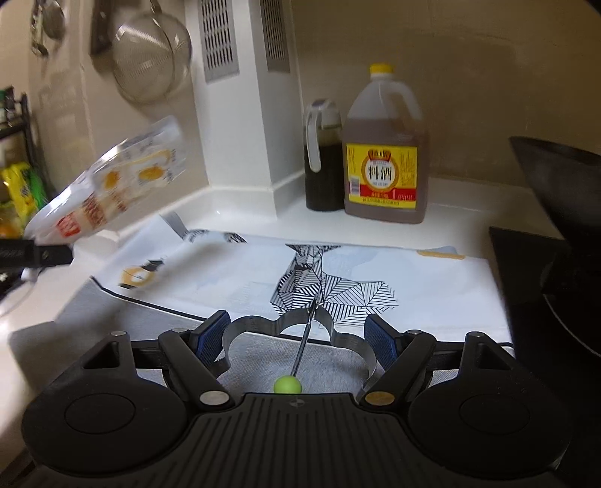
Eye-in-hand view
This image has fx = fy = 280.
The cooking-wine jug located at (x=385, y=161) or the dark sauce bottle located at (x=323, y=161), farther from camera?
Answer:
The dark sauce bottle.
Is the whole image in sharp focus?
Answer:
No, the middle is fairly clear, but the far left side is blurry.
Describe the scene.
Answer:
A black gripper faces a kitchen counter where a white and grey sheet with black line drawings is spread out. Behind it, a dark bottle and a big jug with a yellow cap stand by a beige wall. A strainer hangs at the upper left, and a black pan-like object is at the right edge.
what's the real distance the dark sauce bottle located at (x=323, y=161) to the cooking-wine jug located at (x=385, y=161)
Use metres.
Answer:
About 0.108 m.
For this image, is the spot at pixel (x=221, y=147) less than 1 m away from the camera? Yes or no?
Answer:
Yes.
From this vantage point, how far off is the spot at pixel (x=322, y=378)? Use metres.
Answer:
About 0.189 m.
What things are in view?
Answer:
There is a black gripper, a printed white and grey sheet, a large jug with a yellow and red label, a dark bottle, a hanging strainer, a clear plastic item and a black pan-like object.
